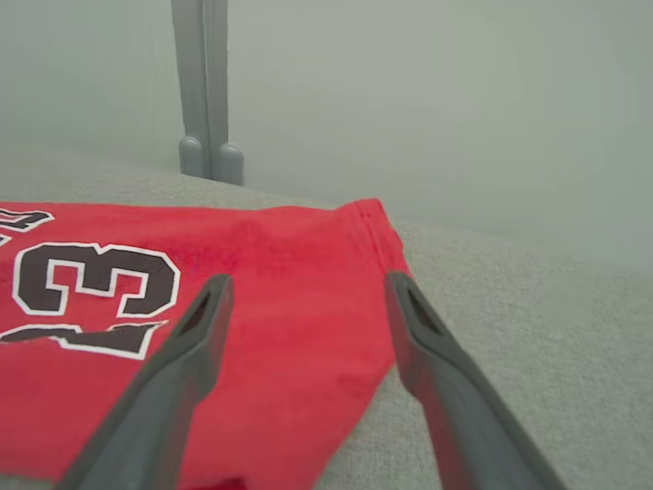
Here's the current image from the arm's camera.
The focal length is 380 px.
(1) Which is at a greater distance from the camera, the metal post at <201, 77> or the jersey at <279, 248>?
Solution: metal post
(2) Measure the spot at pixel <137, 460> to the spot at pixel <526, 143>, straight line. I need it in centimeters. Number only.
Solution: 58.9
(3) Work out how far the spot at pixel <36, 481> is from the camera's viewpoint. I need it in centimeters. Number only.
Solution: 13.5
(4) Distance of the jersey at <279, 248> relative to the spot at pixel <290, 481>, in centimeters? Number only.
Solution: 13.6
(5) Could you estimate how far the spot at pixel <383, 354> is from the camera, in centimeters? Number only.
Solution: 19.9
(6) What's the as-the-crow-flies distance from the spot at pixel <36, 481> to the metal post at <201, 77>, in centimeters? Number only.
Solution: 52.4
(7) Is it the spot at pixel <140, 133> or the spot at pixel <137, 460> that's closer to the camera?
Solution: spot at pixel <137, 460>
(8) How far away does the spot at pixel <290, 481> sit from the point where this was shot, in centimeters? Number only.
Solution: 14.0
